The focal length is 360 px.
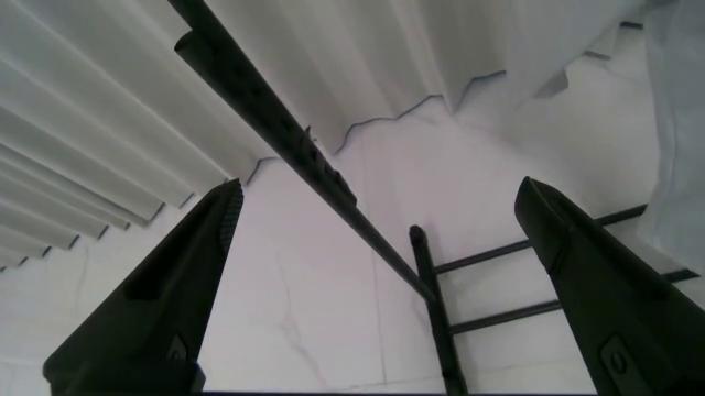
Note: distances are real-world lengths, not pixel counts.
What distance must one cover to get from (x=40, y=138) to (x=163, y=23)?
645 millimetres

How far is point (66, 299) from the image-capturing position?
59.59 inches

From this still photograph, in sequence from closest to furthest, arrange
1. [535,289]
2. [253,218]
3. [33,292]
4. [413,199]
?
[535,289] → [413,199] → [253,218] → [33,292]

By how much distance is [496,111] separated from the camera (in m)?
1.052

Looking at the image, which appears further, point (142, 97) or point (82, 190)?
point (82, 190)

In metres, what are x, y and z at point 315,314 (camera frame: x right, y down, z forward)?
(-0.090, 0.311, 0.971)

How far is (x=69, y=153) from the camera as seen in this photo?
4.015 ft

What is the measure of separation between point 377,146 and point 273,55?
0.427 m

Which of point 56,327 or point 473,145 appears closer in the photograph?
point 473,145

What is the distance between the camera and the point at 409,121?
1.183 meters

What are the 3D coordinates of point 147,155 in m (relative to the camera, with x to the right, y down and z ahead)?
(-0.683, -0.148, 1.208)

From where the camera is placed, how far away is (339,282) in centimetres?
99.0

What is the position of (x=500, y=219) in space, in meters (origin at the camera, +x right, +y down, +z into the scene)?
(0.374, 0.050, 0.881)

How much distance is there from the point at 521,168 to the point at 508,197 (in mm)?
91

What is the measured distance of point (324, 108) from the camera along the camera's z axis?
1143mm

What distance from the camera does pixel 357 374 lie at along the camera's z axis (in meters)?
0.842

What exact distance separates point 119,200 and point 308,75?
0.945 m

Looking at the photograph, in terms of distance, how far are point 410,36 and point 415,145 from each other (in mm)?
315

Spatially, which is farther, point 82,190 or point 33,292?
point 33,292

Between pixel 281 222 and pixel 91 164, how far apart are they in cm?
73.0

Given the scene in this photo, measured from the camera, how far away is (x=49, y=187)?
1355 mm

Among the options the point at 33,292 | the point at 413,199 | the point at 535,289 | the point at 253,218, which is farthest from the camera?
the point at 33,292

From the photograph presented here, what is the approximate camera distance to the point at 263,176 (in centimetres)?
136.1
